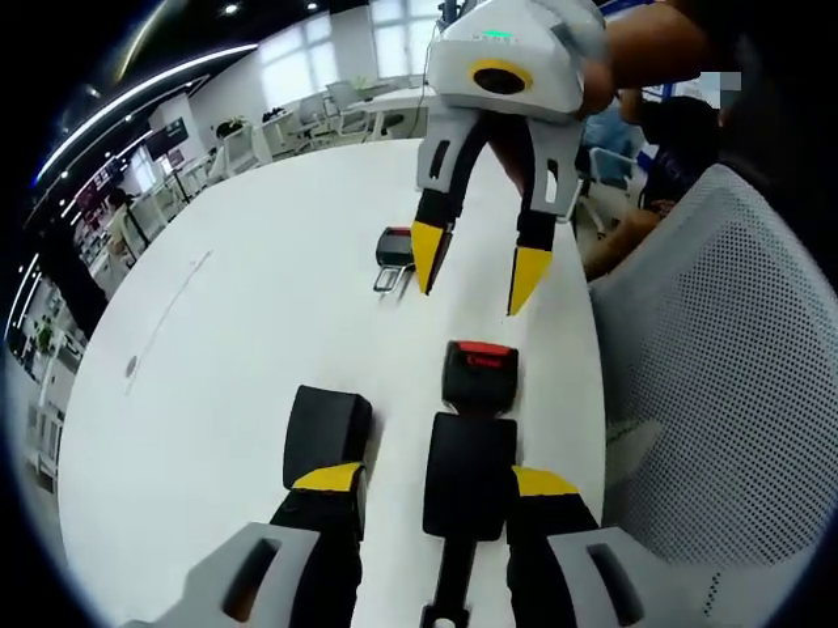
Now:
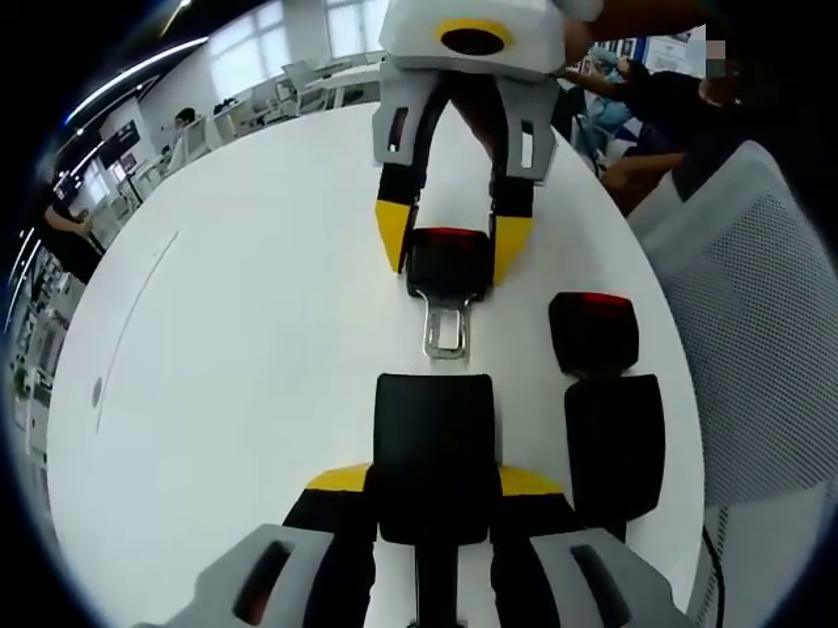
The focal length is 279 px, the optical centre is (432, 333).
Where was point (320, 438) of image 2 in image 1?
[274, 411]
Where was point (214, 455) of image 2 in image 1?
[208, 412]
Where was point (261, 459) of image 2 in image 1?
[237, 419]
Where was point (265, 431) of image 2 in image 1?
[244, 401]
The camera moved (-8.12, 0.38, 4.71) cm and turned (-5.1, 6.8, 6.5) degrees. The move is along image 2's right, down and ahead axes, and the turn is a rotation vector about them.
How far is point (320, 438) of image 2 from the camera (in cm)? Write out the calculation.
Same point in image 1: (274, 411)
Lens distortion: too large to triangulate
Estimated depth ≈ 13.5 cm
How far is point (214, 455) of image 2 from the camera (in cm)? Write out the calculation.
Same point in image 1: (208, 412)
Lens distortion: too large to triangulate
Estimated depth ≈ 12.4 cm
